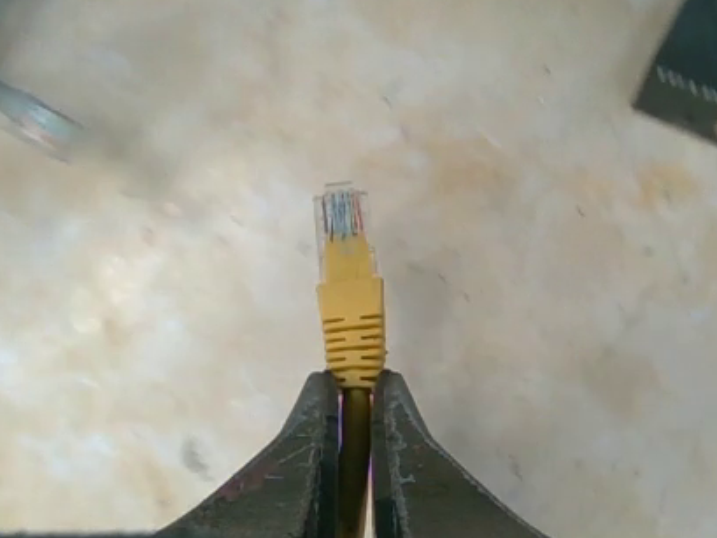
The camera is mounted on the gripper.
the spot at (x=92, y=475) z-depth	194 mm
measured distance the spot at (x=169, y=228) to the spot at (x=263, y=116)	39 mm
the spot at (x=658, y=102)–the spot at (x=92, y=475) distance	168 mm
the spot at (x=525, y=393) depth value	179 mm
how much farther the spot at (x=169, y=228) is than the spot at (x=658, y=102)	27 mm
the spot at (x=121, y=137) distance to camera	212 mm
